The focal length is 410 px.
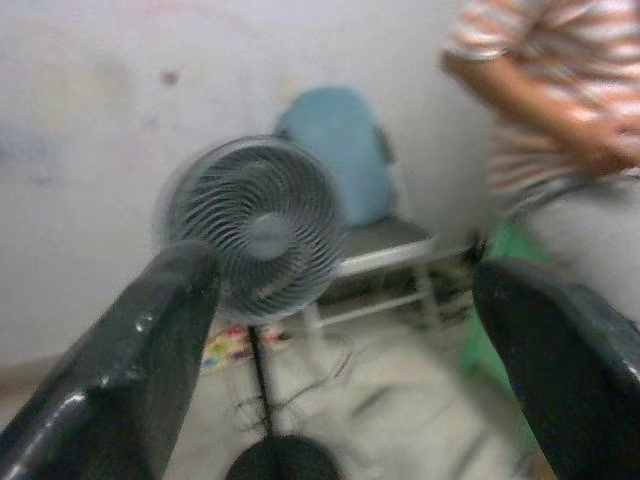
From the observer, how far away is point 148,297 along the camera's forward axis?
0.224 ft

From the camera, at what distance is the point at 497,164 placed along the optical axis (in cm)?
91.8

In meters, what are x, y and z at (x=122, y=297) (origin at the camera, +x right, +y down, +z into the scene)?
(-0.034, 0.010, 0.069)

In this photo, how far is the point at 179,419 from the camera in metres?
0.078

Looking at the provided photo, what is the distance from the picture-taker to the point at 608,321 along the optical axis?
2.60 inches

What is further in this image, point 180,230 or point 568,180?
point 568,180

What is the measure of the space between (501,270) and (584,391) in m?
0.033

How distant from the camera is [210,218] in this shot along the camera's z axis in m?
0.533

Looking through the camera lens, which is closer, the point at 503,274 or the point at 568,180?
the point at 503,274

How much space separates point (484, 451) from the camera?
0.987 m

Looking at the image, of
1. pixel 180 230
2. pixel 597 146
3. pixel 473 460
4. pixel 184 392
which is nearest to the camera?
pixel 184 392

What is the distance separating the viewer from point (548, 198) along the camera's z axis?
819 mm

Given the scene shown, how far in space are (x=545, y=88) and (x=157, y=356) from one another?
91.4cm

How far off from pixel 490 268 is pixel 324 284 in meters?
0.539

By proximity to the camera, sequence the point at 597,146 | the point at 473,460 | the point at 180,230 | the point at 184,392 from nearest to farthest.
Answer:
1. the point at 184,392
2. the point at 180,230
3. the point at 597,146
4. the point at 473,460

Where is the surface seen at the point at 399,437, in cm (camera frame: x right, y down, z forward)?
(19.2, 49.6, 102.2)

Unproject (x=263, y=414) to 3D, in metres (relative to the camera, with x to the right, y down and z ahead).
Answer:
(-0.119, 0.342, 0.800)

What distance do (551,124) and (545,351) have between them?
813mm

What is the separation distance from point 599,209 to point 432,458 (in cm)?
66.9

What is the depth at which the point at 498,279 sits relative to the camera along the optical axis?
0.306 ft

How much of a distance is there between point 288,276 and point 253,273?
0.055 m

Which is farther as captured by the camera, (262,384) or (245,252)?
(262,384)

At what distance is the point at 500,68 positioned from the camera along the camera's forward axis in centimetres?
77.2
